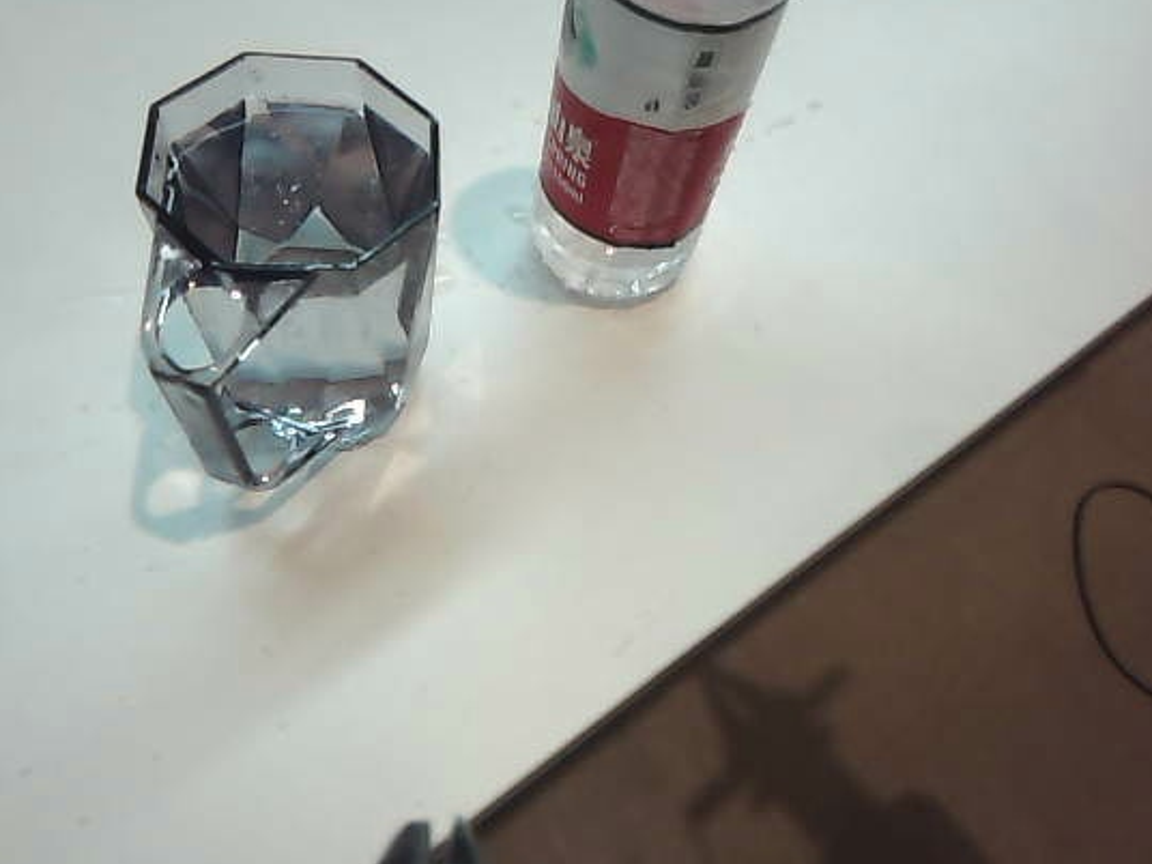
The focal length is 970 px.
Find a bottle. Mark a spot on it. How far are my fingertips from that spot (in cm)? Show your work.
Where the fingertips would meet: pixel (436, 862), depth ≈ 9.5 cm
Bottle: pixel (669, 33), depth ≈ 27.5 cm
Ahead = object depth - fingertip depth = 27.5 - 9.5 = 18.0 cm
Right of the fingertips ≈ 4.8 cm
Down from the fingertips ≈ -16.1 cm
Distance = √(ahead² + right² + down²) = √(18.0² + 4.8² + (-16.1)²) = 24.6 cm
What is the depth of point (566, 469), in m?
0.340
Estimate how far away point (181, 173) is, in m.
0.269
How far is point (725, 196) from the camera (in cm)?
41.1
